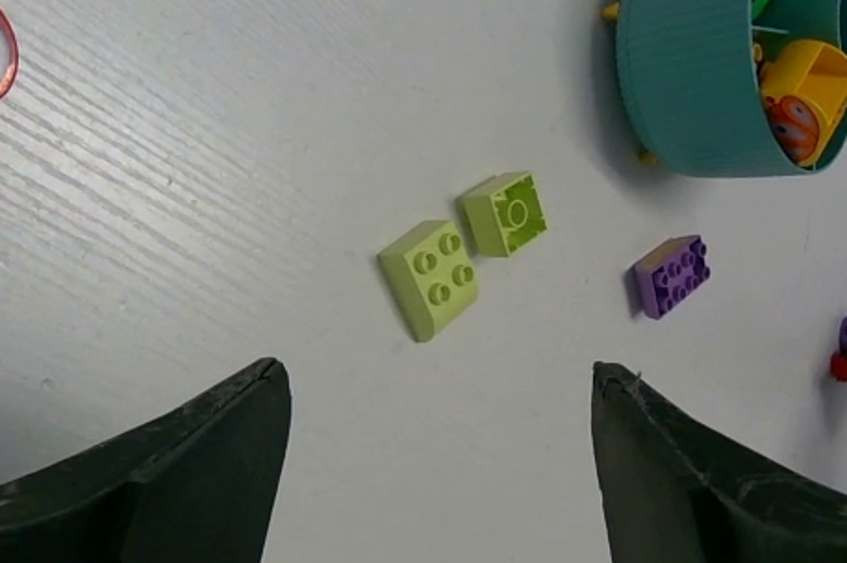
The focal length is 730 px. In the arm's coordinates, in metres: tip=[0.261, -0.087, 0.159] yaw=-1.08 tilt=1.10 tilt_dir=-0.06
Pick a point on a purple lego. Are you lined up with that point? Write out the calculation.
Purple lego: at (673, 269)
Going straight down, the gripper lands at: (146, 334)
Error right in the image: about 0.305 m
Error up in the image: about 0.026 m
Image right, in the arm's axes = (cos(yaw), sin(yaw)) = (cos(-1.08), sin(-1.08)) = (0.471, -0.882)
Image up, in the arm's axes = (-sin(yaw), cos(yaw)) = (0.882, 0.471)
Move = error right * image right + error up * image up = 0.305 * (0.471, -0.882) + 0.026 * (0.882, 0.471) = (0.167, -0.257) m
Goal = tip + move = (0.261, -0.087) + (0.167, -0.257) = (0.428, -0.344) m
Distance to move = sqrt(0.167^2 + (-0.257)^2) = 0.306 m
Lined up (within 0.02 m)? 0.306 >= 0.02, so no
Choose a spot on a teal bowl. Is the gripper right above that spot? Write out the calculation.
Teal bowl: at (682, 37)
Going straight down, the gripper lands at: (146, 334)
Error right in the image: about 0.240 m
Error up in the image: about 0.143 m
Image right, in the arm's axes = (cos(yaw), sin(yaw)) = (cos(-1.08), sin(-1.08)) = (0.471, -0.882)
Image up, in the arm's axes = (-sin(yaw), cos(yaw)) = (0.882, 0.471)
Move = error right * image right + error up * image up = 0.240 * (0.471, -0.882) + 0.143 * (0.882, 0.471) = (0.239, -0.144) m
Goal = tip + move = (0.261, -0.087) + (0.239, -0.144) = (0.500, -0.231) m
Distance to move = sqrt(0.239^2 + (-0.144)^2) = 0.279 m
Lined up (within 0.02 m)? 0.279 >= 0.02, so no
